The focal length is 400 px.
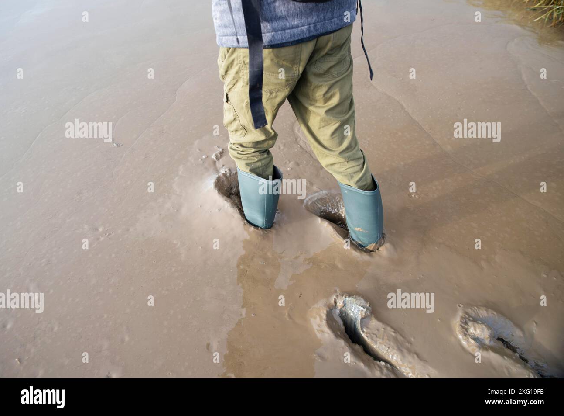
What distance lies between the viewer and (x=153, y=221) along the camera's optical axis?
229 centimetres

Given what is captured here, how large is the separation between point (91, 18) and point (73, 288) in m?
3.66

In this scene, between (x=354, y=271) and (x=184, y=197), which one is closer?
(x=354, y=271)

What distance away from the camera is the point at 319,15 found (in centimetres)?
144

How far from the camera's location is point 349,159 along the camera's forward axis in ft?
5.92

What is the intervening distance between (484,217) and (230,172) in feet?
4.95

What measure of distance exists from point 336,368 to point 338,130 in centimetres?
100

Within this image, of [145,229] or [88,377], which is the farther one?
[145,229]

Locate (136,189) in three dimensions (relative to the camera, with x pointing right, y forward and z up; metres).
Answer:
(-0.90, 2.49, 0.11)

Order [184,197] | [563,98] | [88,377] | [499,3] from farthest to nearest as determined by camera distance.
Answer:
[499,3] > [563,98] > [184,197] > [88,377]

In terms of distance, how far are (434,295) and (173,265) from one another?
130cm

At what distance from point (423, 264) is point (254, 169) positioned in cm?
99

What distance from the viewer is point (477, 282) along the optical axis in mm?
1974

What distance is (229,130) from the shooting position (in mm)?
1828

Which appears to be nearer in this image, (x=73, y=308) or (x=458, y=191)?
(x=73, y=308)

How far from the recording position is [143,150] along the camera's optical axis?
2.79 meters

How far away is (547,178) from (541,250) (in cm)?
64

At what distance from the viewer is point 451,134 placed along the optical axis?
9.41 feet

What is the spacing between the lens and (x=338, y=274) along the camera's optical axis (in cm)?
201

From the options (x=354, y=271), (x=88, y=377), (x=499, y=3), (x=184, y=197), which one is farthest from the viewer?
(x=499, y=3)

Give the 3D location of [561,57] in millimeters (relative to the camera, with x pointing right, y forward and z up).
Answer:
(2519, 3635, 1356)

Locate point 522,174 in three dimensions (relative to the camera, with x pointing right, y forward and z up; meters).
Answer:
(1.52, 2.54, 0.21)

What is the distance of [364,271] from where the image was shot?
79.6 inches
